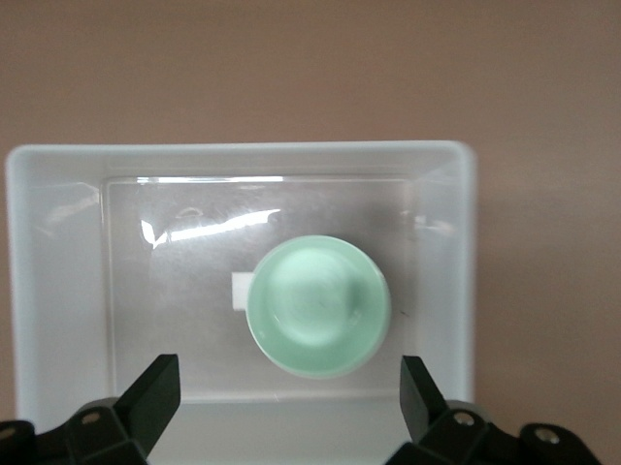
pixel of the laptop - laptop not visible
